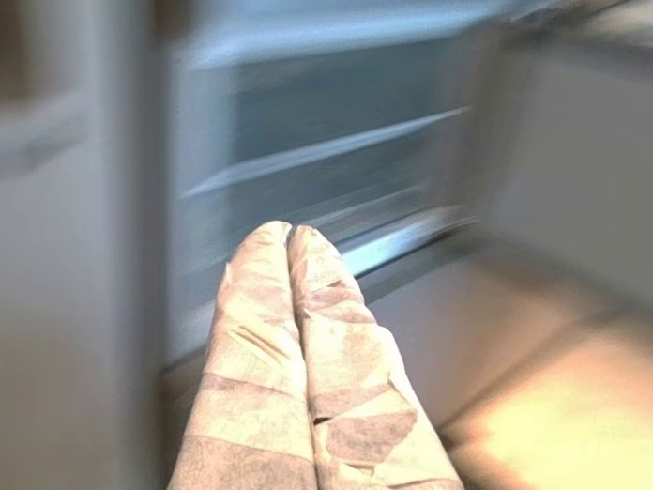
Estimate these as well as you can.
Q1. Quick one: depth of the spot at <140, 176>? Round it.
A1. About 56 cm.

Q2. Quick one: depth of the spot at <111, 167>? Round it.
A2. About 54 cm.

Q3. Quick one: depth of the spot at <43, 343>? Round it.
A3. About 57 cm.

Q4. Quick one: depth of the spot at <14, 436>? Round it.
A4. About 59 cm.

Q5. Quick one: depth of the spot at <63, 482>? Round it.
A5. About 66 cm.

Q6. Quick one: depth of the spot at <68, 186>? Round it.
A6. About 52 cm.

Q7. How far does the spot at <41, 388> lie from the point of view of this shot? Round it.
A7. About 59 cm.

